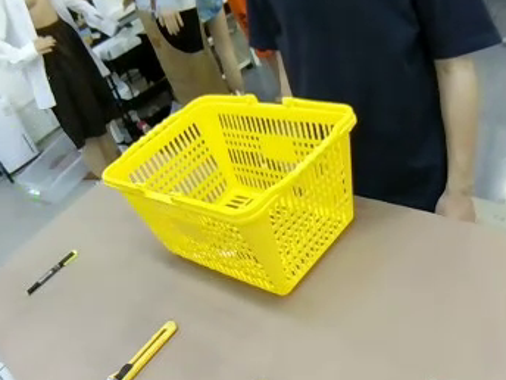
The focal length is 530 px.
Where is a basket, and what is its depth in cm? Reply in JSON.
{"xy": [237, 181], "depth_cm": 99.7}
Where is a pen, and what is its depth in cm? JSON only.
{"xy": [71, 255], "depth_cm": 104.4}
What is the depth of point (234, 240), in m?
0.70
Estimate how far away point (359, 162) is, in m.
0.96
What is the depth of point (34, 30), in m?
2.09
